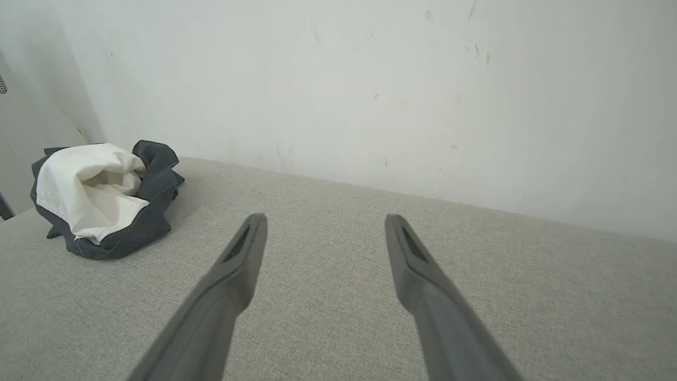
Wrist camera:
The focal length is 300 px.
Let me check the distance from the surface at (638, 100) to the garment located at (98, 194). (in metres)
0.724
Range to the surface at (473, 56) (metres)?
0.460
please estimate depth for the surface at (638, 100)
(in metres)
0.407
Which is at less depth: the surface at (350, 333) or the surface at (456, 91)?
surface at (350, 333)
